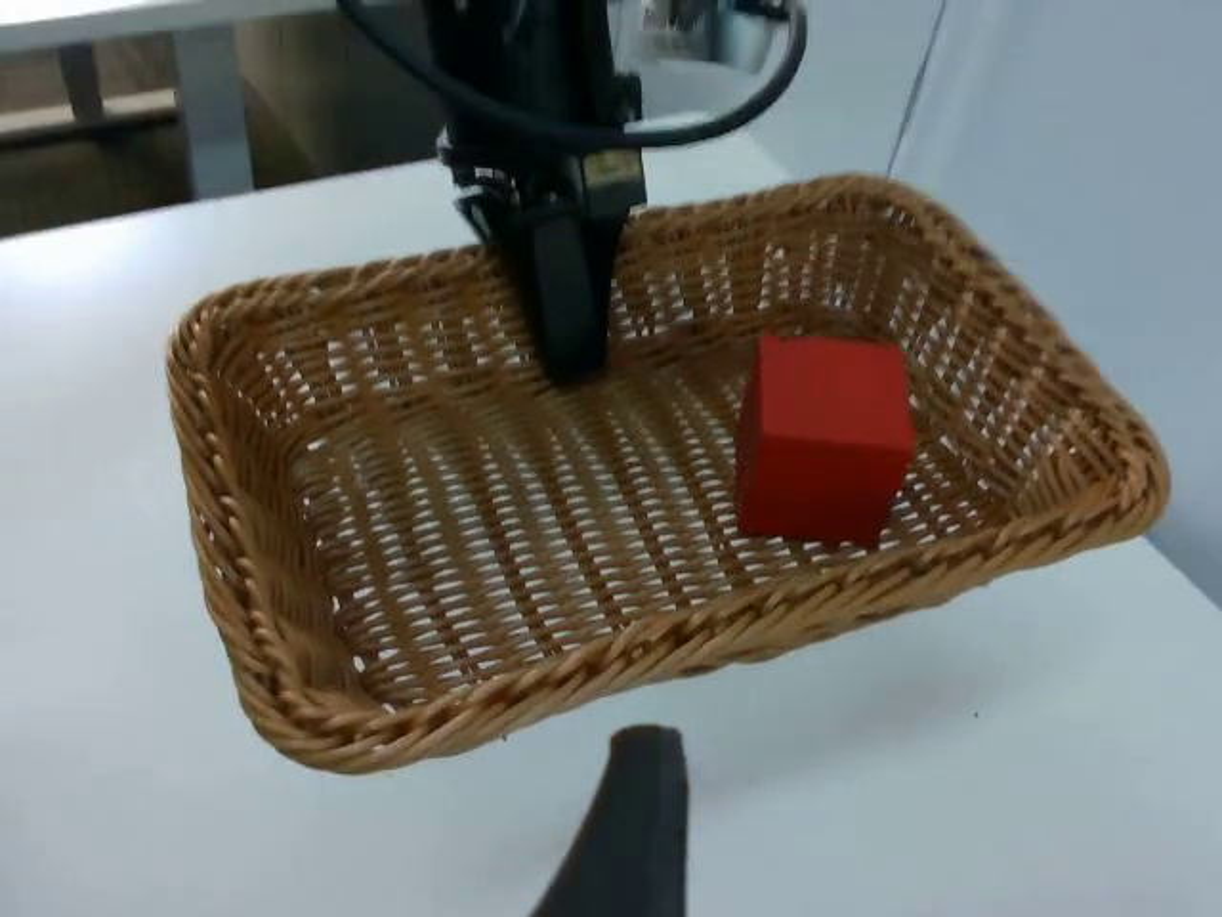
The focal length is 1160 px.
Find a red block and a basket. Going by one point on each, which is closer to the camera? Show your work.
Red block: at (825, 425), depth ~ 38.4 cm
Basket: at (455, 549), depth ~ 44.0 cm
Depths: 38.4 < 44.0
Closer to the camera: red block
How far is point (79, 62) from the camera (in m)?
2.16
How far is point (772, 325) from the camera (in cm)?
49.7
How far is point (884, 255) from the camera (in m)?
0.49
